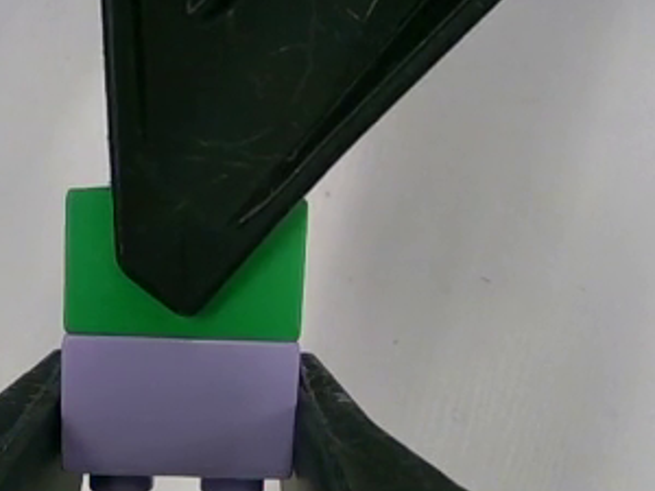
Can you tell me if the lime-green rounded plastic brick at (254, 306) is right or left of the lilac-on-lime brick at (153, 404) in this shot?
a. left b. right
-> b.
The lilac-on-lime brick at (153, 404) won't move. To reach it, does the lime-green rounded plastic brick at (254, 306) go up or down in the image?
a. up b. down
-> b.
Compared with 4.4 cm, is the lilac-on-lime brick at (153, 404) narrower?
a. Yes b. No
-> a.
